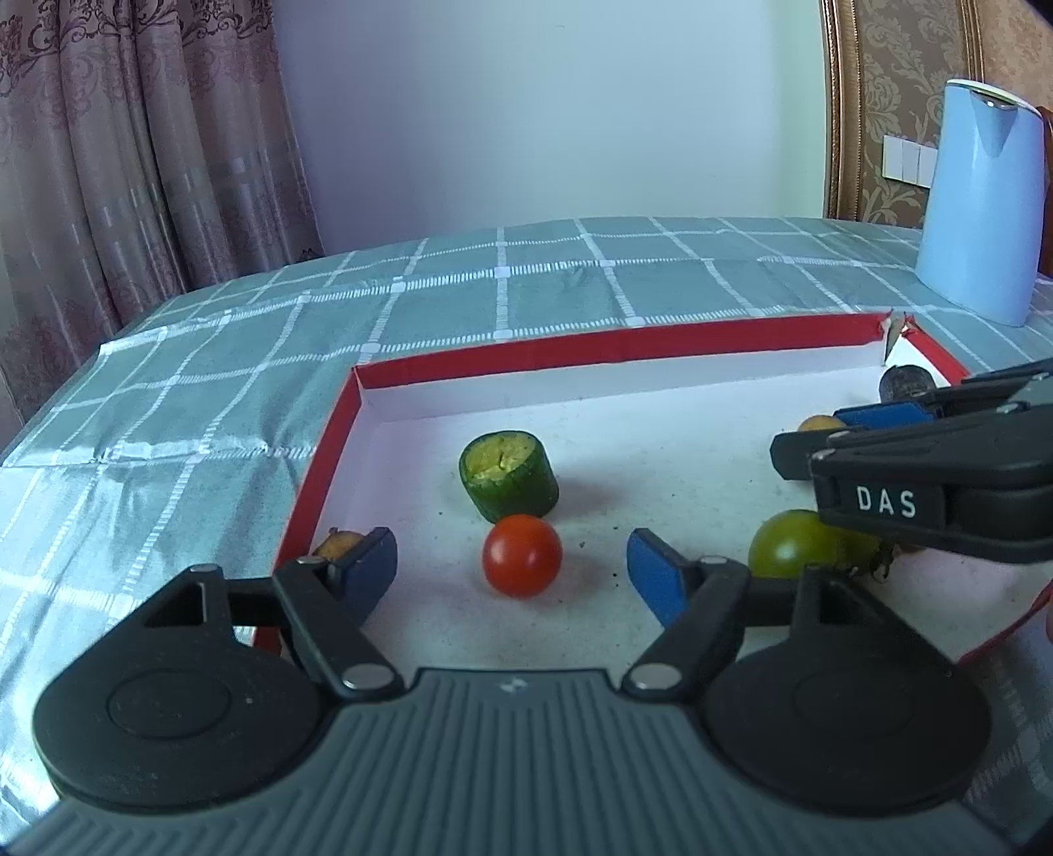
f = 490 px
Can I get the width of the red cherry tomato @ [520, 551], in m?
0.025
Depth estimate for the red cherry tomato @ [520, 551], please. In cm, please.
14.9
